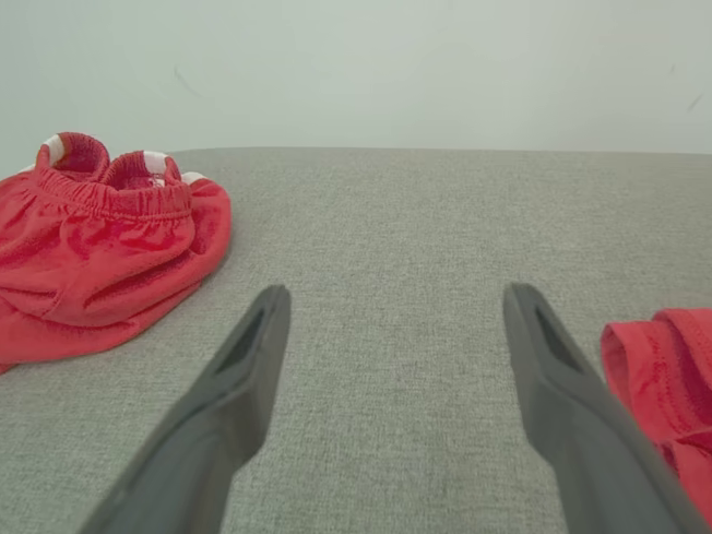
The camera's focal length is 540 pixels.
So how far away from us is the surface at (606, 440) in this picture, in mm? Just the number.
71
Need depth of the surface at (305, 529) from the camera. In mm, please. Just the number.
182
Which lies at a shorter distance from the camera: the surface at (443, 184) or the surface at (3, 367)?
surface at (3, 367)
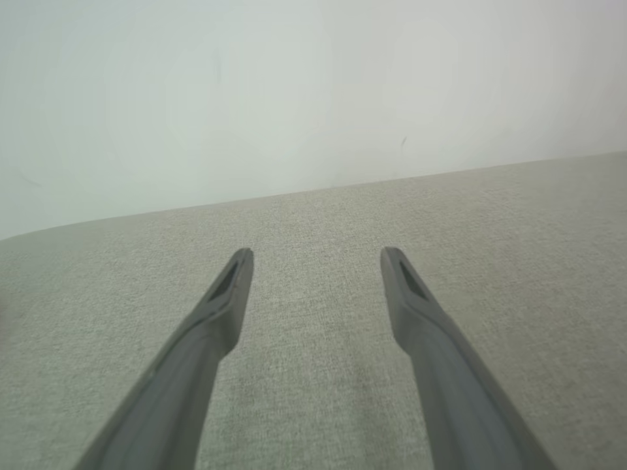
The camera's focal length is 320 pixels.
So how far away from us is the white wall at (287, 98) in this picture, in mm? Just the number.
457
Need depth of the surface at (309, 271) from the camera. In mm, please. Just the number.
214
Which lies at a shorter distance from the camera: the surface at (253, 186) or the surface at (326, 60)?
surface at (326, 60)
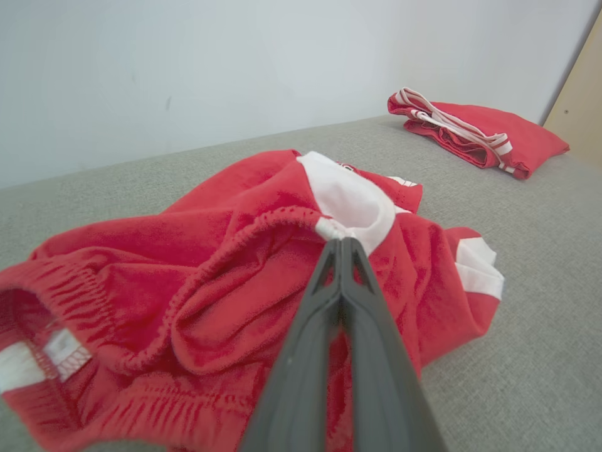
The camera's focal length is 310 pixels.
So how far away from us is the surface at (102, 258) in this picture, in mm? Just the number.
144
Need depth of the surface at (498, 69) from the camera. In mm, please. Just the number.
756
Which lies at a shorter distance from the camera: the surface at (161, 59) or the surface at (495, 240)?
surface at (495, 240)
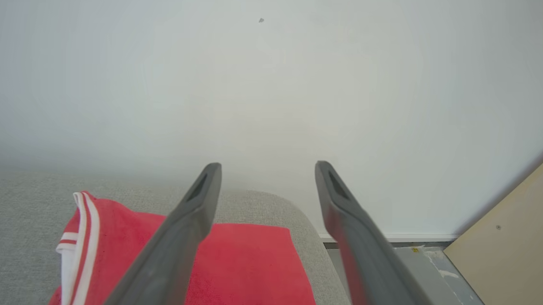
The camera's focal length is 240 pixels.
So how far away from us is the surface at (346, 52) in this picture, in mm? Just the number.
354
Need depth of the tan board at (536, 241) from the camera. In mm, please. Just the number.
562
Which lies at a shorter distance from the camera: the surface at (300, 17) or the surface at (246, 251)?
surface at (246, 251)
